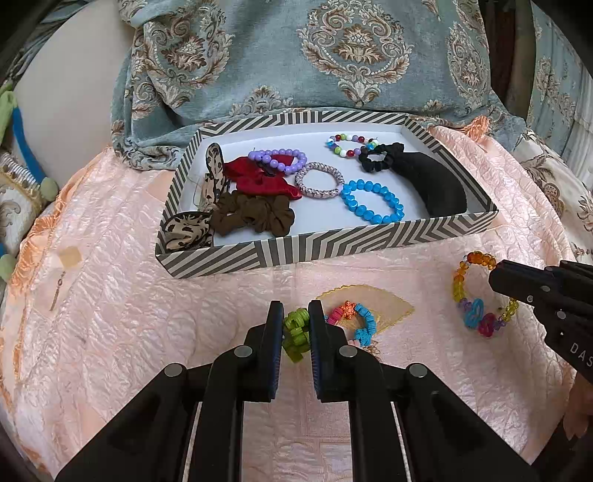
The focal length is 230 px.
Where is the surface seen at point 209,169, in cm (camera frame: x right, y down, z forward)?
(-8.6, -7.8, 20.3)

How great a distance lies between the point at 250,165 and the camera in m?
0.232

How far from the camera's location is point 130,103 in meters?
0.259

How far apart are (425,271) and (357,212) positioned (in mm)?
83

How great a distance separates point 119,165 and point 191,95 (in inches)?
7.12

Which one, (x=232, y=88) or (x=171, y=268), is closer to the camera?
(x=171, y=268)

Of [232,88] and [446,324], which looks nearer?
[446,324]

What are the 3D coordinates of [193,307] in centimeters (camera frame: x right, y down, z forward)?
(-7.8, 4.4, 15.5)

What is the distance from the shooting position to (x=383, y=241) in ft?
0.567

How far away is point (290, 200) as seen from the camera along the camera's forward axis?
0.223 meters

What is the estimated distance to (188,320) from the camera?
5.84 inches

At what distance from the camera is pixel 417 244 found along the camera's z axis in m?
0.187

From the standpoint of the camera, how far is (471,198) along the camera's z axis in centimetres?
20.9

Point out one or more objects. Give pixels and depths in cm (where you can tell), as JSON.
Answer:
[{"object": "multicoloured coil bracelet", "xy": [352, 323]}, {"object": "purple bead bracelet", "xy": [278, 160]}, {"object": "brown fabric scrunchie", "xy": [256, 215], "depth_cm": 18.4}, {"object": "blue bead bracelet", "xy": [373, 201]}, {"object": "peach quilted bedspread", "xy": [111, 315], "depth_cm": 14.0}, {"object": "black scrunchie", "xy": [378, 158], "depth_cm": 26.5}]

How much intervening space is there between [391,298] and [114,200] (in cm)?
36.9

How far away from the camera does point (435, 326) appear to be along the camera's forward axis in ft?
0.460

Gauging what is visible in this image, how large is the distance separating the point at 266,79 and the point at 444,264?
1.215 ft

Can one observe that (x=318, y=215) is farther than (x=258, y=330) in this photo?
Yes
